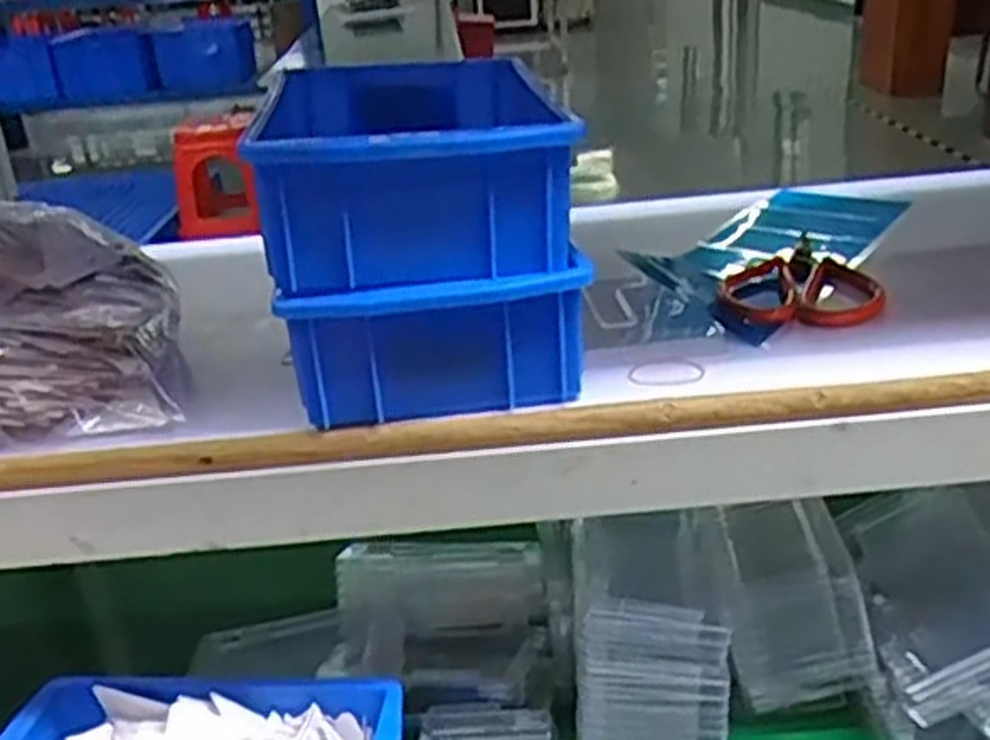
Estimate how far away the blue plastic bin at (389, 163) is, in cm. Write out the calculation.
Opposite edges: (241, 155), (581, 120)
Physical size ≈ 16.2 cm
Apparent size = √((581 - 241)² + (155 - 120)²) = 342 px
Focal length ≈ 1020 px
Distance = focal length · physical size / apparent size = 1020 · 16.2 / 342 = 48.3 cm
